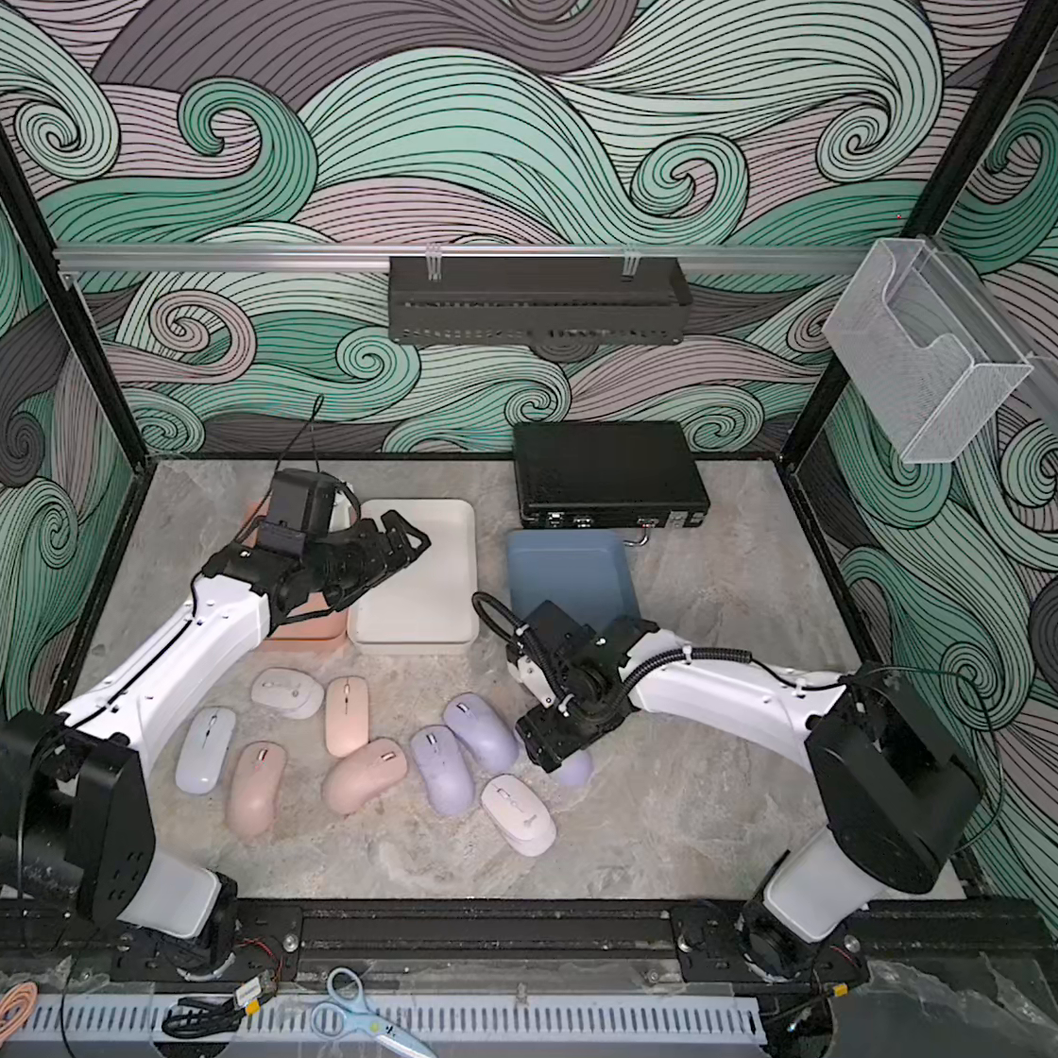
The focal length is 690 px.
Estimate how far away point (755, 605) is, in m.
1.04
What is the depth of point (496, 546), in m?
1.11
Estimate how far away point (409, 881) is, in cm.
79.7
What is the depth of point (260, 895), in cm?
78.8
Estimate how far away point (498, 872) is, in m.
0.80
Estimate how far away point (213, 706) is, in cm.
93.5
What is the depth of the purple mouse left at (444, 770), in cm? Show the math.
True size: about 11.4 cm
Endpoints: (429, 725), (460, 816)
Size in pixels = sqrt((460 - 429)^2 + (816 - 725)^2) = 96 px
Depth = focal length * true size / size in pixels = 690 * 11.4 / 96 = 81.9 cm
